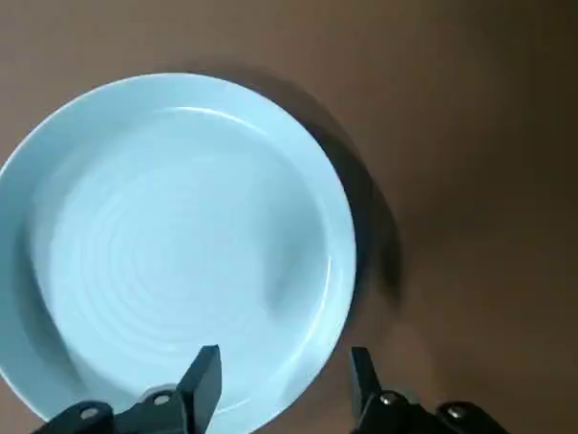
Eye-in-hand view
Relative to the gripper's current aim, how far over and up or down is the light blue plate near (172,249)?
Relative to where the gripper currently aims, the light blue plate near (172,249) lies 6.2 centimetres to the left and 4.0 centimetres up.

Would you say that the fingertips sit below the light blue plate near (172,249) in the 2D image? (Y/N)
Y.

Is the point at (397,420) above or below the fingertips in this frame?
In the frame, the point at (397,420) is below the fingertips.

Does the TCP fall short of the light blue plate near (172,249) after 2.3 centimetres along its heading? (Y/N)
Y

